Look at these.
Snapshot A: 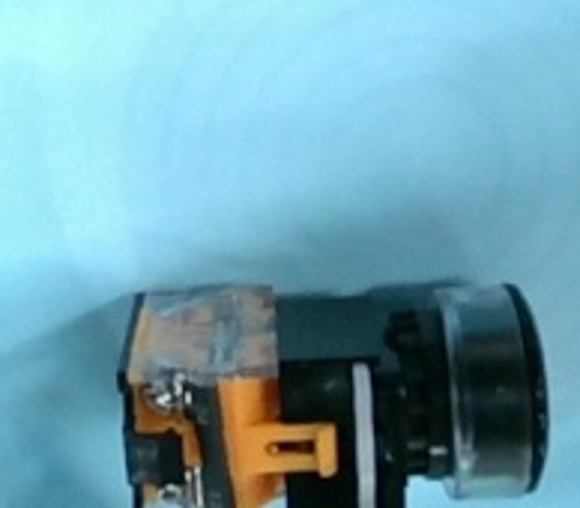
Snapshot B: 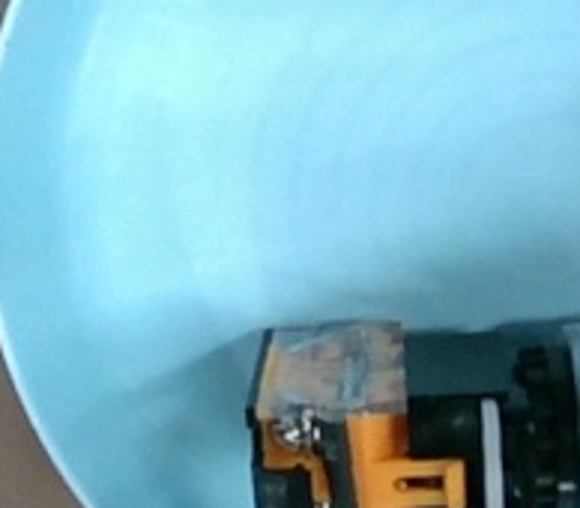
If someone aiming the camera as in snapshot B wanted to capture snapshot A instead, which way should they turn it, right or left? Right
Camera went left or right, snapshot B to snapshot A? Right
